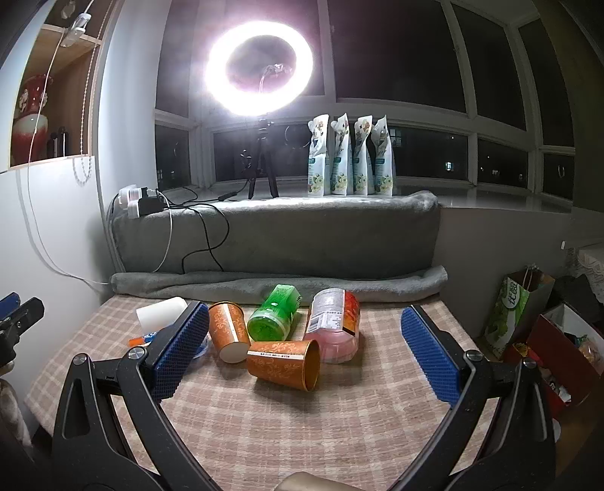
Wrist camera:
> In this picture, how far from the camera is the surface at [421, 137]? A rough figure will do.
Somewhere near 110 centimetres.
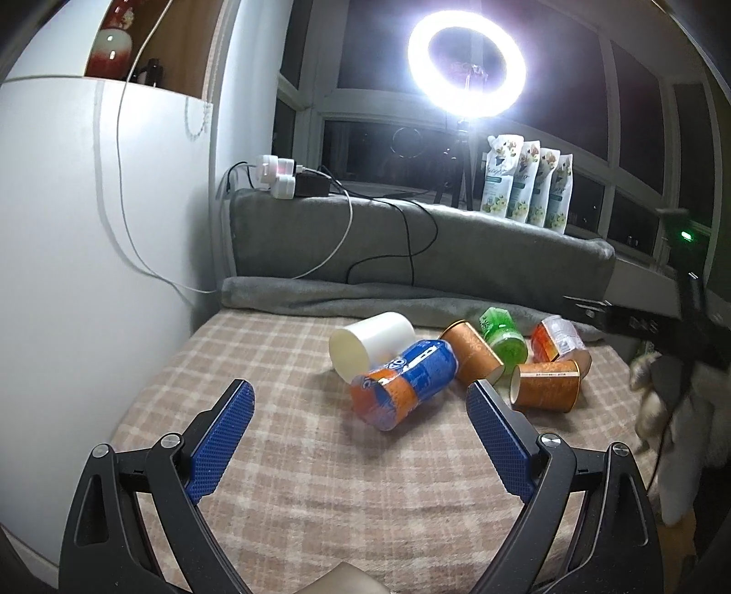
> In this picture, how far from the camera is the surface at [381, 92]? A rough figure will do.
Somewhere near 93 centimetres.
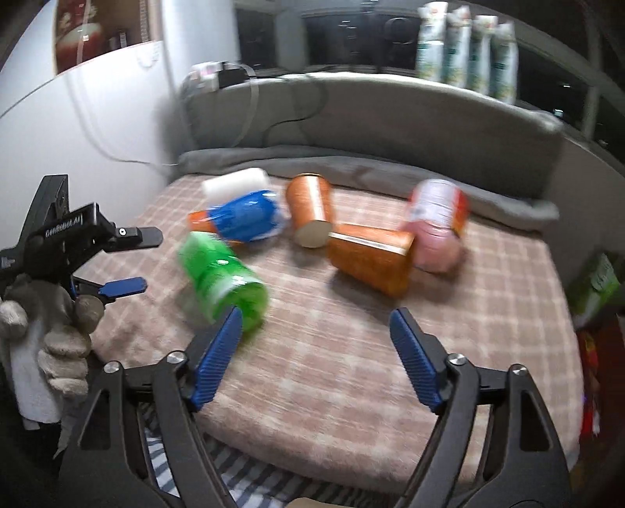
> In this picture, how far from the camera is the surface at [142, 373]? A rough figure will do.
Somewhere near 6 centimetres.
